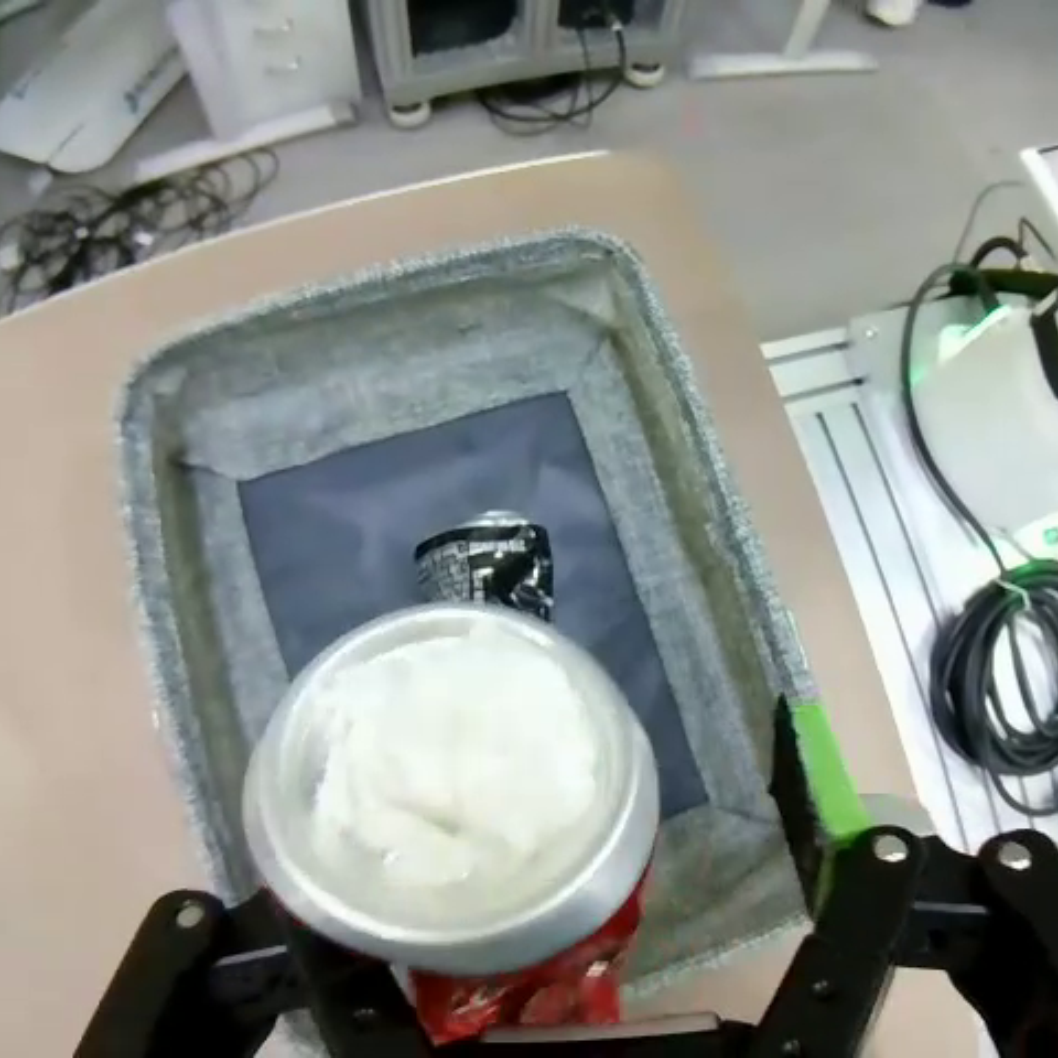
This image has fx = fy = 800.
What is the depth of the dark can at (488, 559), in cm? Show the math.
Real size ≈ 5.3 cm
Edge pixels: (418, 547), (552, 570)
Size in the image = √((552 - 418)² + (570 - 547)²) = 136 px
Depth = focal length × real size / size in the image = 800 × 5.3 / 136 = 31.2 cm
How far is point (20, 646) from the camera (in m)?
0.331
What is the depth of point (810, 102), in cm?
147.7
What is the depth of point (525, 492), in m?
0.363
